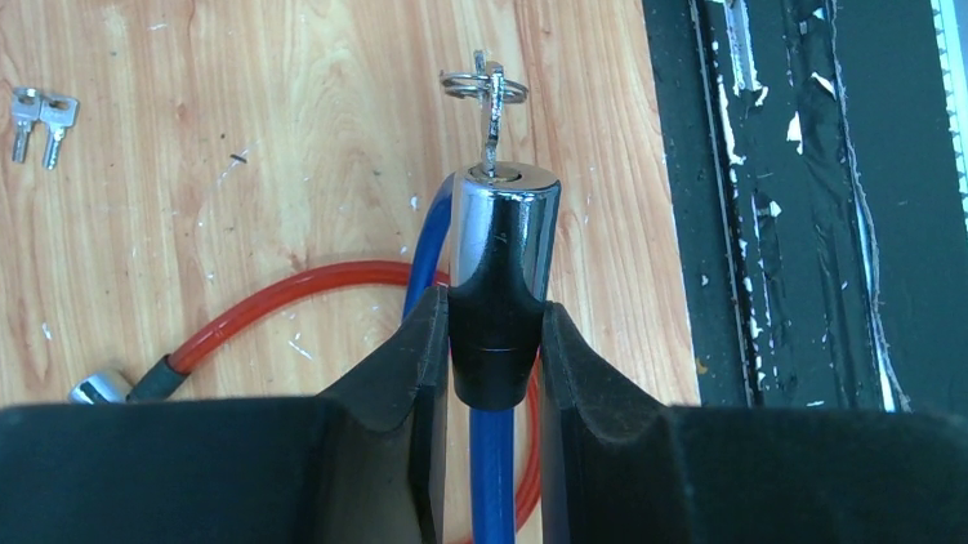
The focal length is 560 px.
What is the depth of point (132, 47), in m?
0.31
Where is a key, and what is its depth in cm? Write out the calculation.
Location: (57, 106)
Edges: (47, 168), (62, 96)
Apparent span = √((62 − 47)² + (168 − 96)²) = 74 px
Physical span ≈ 4.1 cm
Distance = focal length × physical span / apparent span = 560 × 4.1 / 74 = 31.0 cm
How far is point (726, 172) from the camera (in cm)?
29.8
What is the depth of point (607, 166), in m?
0.30
